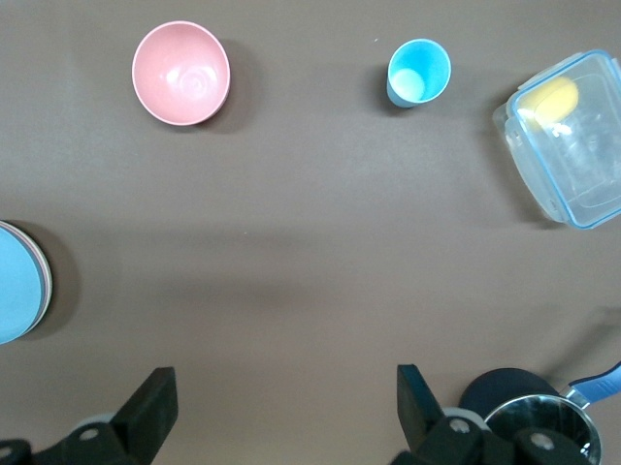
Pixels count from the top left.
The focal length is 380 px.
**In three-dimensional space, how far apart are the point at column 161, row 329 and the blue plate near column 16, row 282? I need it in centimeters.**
approximately 24.1 centimetres

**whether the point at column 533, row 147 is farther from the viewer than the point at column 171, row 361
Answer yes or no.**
no

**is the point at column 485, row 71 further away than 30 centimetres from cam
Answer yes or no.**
yes

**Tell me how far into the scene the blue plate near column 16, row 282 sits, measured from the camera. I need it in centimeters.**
approximately 59.5 centimetres

